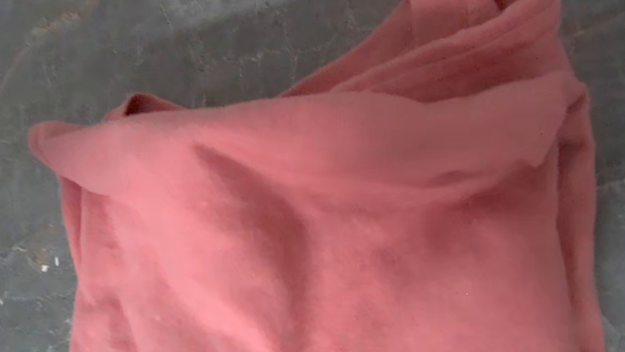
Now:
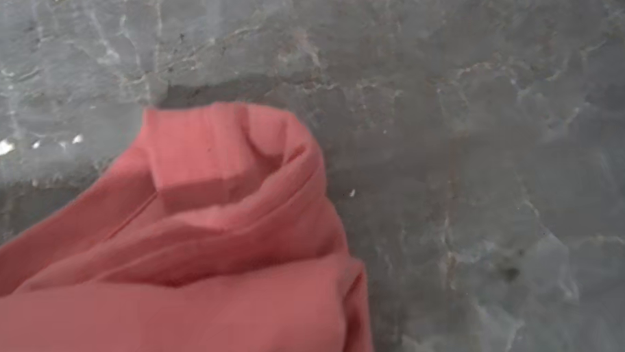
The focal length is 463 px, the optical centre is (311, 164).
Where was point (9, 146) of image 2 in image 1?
out of view
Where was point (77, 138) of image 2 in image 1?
out of view
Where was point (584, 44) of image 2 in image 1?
out of view
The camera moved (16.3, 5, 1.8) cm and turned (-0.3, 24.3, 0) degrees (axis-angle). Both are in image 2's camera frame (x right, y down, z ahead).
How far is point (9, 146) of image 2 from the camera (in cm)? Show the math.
In image 1: out of view, so can't triangulate
Estimated depth ≈ 15.0 cm
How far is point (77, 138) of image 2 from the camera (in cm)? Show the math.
In image 1: out of view, so can't triangulate
Estimated depth ≈ 14.8 cm
